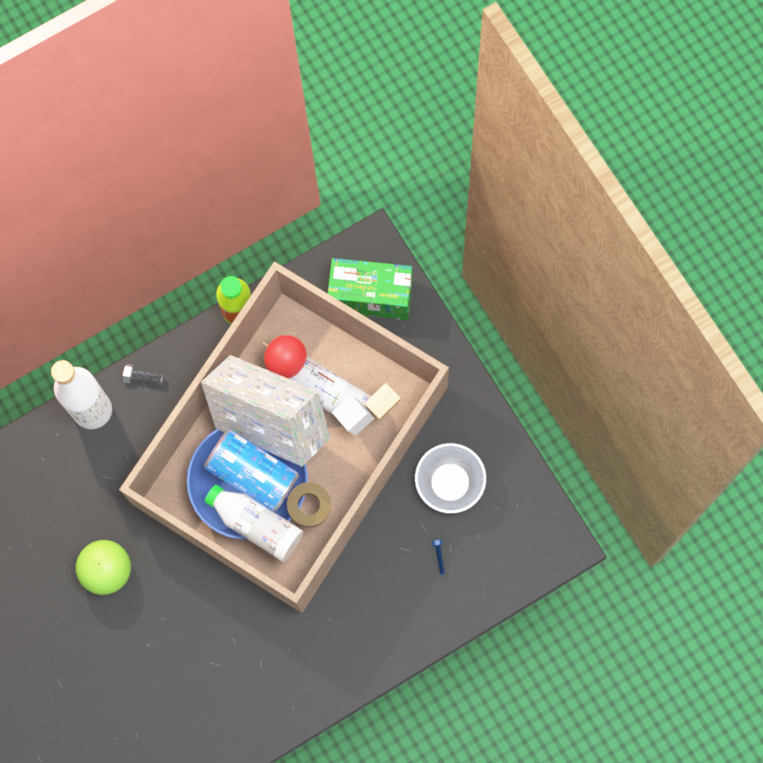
Estimate the physical length of the bottle located at (255,522) from the picture. Answer in metres. Leave out the unit.
0.15
How wide should I open the fingers to get around the bottle located at (255,522)? Answer in metres. Leave out the unit.
0.05
If I'm looking through this camera, how far away is the bolt located at (140,375)? Answer in metres. Leave out the unit.
2.65
Compute the norm of the vector from the bottle located at (255,522) to the bolt located at (140,375). Answer in metres. Leave out the unit.
0.32
